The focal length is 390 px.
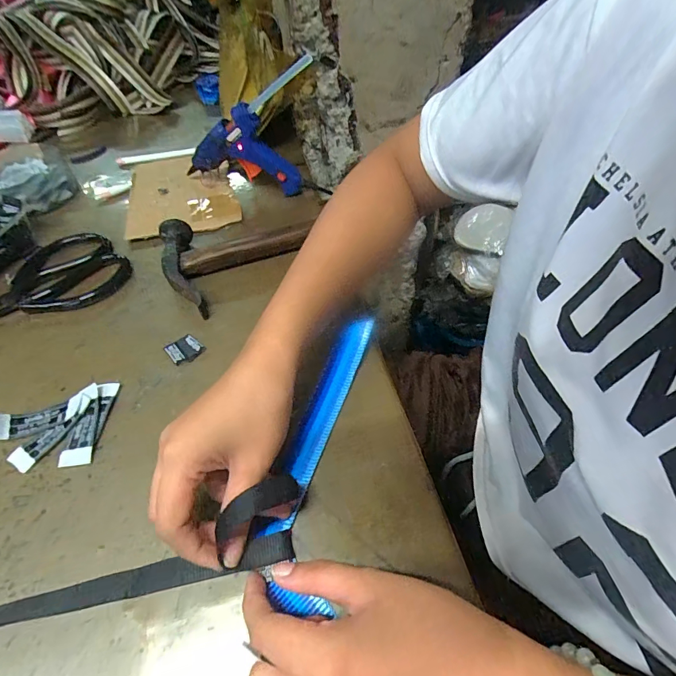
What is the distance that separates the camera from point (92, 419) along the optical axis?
29.6 cm

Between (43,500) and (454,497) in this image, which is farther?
(454,497)

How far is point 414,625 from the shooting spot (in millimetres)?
178

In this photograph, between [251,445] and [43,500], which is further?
[43,500]

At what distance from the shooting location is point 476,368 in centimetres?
45.3

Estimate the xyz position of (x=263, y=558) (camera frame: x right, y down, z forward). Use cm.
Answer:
(-4.5, 13.2, 23.4)

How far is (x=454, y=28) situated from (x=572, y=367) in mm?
445

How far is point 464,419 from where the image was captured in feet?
1.408

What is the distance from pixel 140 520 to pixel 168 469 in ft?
0.259

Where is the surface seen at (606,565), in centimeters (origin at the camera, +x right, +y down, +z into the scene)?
(14.9, 12.6, 21.7)

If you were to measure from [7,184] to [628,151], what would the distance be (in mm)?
607

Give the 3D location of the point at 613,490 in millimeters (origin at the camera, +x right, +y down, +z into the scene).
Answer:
(135, 75, 192)

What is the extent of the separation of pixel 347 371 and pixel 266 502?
11.5 cm

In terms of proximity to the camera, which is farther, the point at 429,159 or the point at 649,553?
the point at 429,159

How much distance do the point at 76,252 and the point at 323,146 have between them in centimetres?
36.5

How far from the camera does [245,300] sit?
14.68 inches

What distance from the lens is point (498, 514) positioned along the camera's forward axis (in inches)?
13.13

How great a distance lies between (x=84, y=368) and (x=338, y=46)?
433mm

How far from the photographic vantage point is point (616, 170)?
7.50 inches

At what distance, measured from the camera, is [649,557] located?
174mm

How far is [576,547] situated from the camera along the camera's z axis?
0.794 ft

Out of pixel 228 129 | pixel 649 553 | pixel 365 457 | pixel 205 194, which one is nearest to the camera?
pixel 649 553

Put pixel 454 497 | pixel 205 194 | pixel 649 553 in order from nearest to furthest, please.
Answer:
pixel 649 553
pixel 454 497
pixel 205 194
